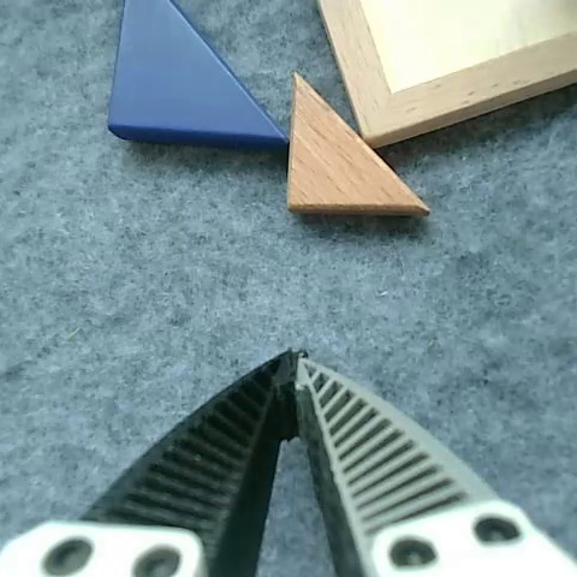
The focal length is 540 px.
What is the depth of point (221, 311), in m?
0.140
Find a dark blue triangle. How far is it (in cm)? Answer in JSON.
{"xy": [180, 85], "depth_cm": 13.7}
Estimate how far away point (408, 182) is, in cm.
13.7
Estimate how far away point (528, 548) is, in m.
0.069
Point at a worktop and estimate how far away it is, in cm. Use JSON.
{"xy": [87, 275], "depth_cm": 14.6}
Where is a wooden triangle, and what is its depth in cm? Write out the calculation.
Location: (338, 167)
Edge pixels: (293, 210), (364, 141)
Span in the image = √((364 − 293)² + (210 − 141)²) = 99 px
Real span ≈ 2.3 cm
Depth = focal length × real span / span in the image = 540 × 2.3 / 99 = 12.5 cm
